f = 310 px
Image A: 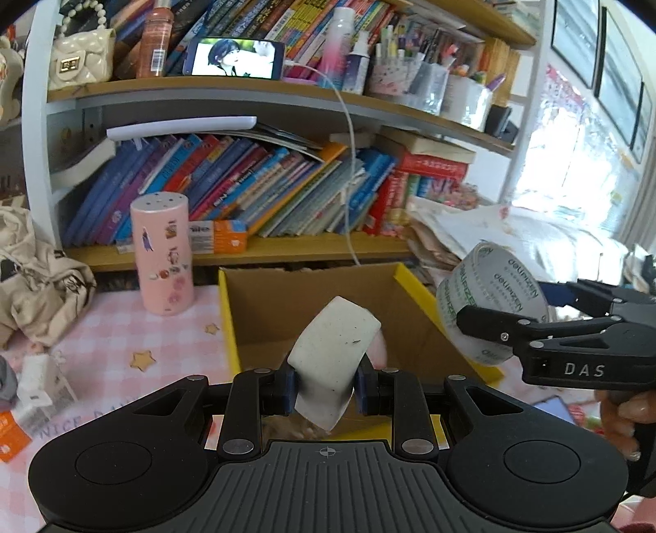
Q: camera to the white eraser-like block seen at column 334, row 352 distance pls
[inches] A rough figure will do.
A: 5in.
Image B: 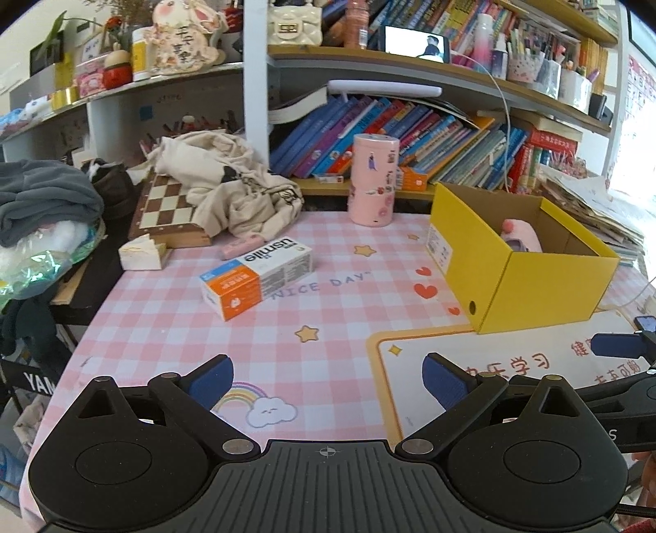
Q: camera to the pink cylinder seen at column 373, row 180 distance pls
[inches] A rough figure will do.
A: 20in.
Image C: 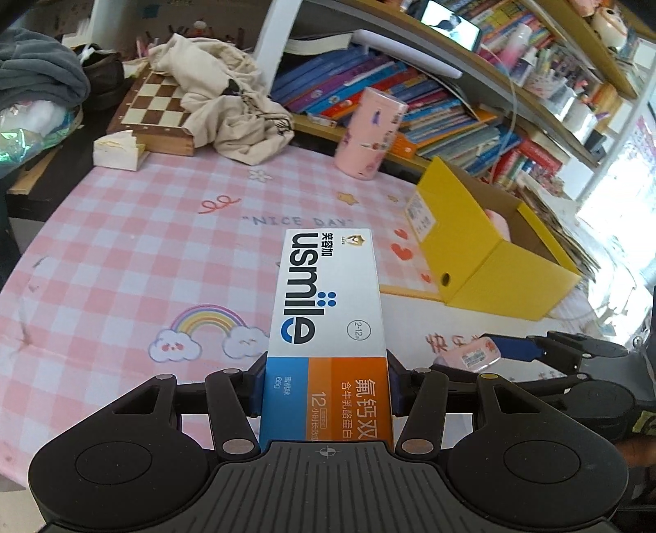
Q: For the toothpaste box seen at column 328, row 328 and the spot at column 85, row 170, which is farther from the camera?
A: The spot at column 85, row 170.
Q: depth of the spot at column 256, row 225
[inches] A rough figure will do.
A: 14in.
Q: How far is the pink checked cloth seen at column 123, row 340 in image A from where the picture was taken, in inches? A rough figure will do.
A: 14in.
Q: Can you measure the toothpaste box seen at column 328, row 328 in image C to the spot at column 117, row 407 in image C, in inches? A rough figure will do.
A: 4in.
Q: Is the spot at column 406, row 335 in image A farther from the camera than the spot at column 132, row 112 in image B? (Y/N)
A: N.
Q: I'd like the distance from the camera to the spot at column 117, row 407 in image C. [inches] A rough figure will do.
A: 3in.
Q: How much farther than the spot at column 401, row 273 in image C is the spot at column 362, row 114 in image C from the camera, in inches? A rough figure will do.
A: 3in.
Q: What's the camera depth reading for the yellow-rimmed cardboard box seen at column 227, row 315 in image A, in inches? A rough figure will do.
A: 11in.
